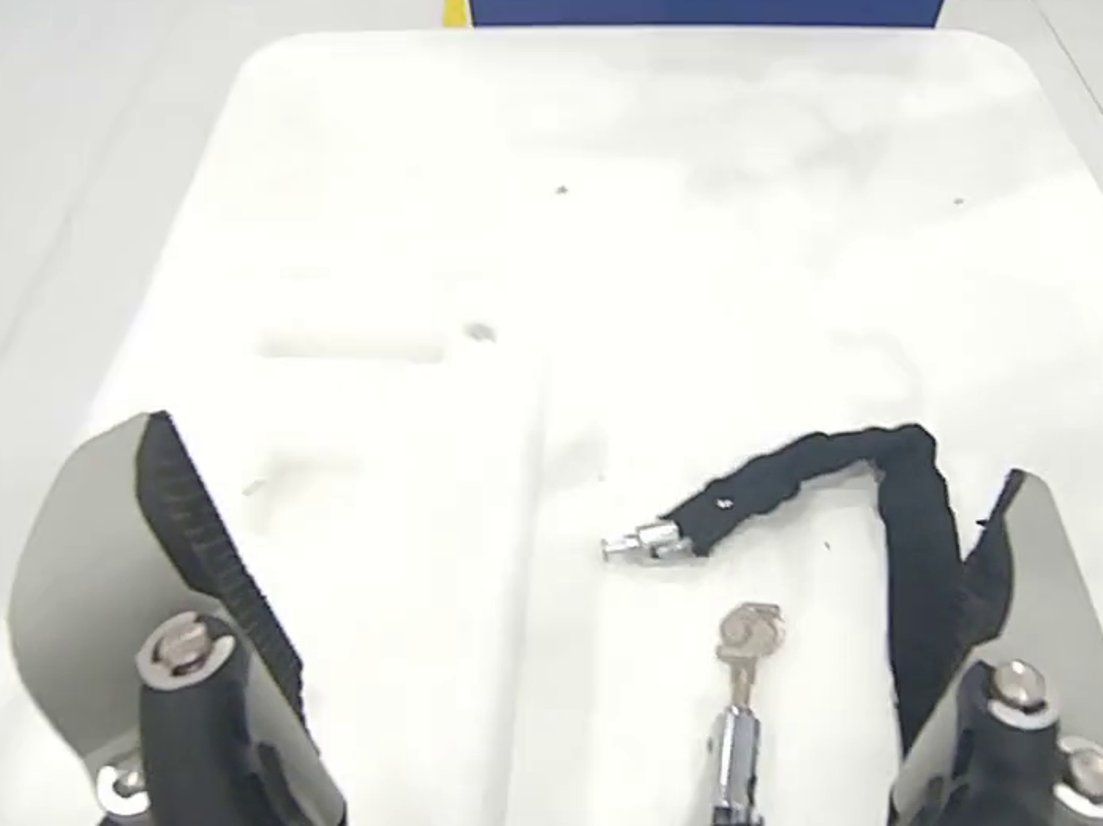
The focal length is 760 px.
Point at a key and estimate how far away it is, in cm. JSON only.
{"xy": [754, 630], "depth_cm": 32.9}
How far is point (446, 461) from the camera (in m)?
0.336
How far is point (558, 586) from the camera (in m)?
0.341
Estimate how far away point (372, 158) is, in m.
0.500
